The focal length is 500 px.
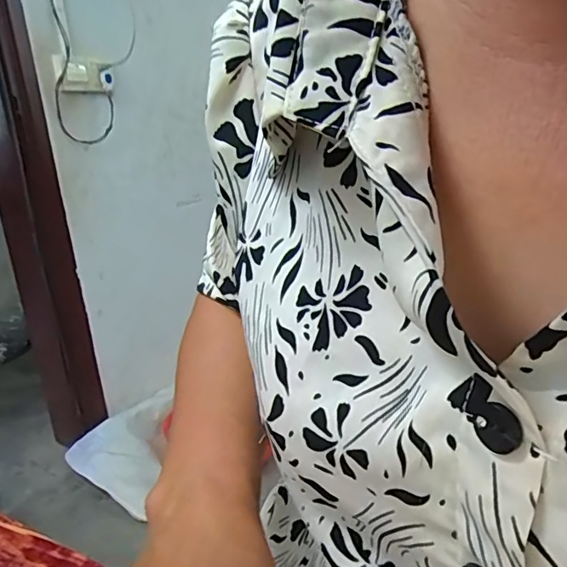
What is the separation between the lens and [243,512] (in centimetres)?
21.0

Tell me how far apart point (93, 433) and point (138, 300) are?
44.6 centimetres

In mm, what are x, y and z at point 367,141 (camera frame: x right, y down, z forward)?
(22, -38, 134)

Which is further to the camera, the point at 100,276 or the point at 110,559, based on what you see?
the point at 100,276

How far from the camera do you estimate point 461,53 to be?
137mm

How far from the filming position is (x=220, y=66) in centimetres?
24.1

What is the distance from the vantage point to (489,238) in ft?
0.436

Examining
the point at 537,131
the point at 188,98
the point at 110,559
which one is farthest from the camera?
the point at 188,98

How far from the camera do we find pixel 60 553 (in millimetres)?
303

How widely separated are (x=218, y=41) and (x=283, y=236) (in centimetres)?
10.6

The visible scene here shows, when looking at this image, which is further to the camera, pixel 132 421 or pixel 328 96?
pixel 132 421

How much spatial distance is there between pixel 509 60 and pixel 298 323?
0.108 meters

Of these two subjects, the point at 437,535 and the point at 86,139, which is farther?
the point at 86,139

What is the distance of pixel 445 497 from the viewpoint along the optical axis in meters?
0.139

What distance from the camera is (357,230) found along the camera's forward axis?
17.4cm

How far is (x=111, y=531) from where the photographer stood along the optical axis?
4.177ft

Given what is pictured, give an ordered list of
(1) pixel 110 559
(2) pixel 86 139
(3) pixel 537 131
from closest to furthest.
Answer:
1. (3) pixel 537 131
2. (1) pixel 110 559
3. (2) pixel 86 139

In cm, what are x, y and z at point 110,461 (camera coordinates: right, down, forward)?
(-50.9, 52.2, 148.0)

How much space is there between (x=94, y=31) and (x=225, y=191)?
1.361 metres

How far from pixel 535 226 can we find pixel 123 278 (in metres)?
1.639

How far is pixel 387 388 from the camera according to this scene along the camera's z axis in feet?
0.513

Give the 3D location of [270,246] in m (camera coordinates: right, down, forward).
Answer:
(-0.006, -0.016, 0.214)

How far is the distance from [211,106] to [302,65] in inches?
4.06
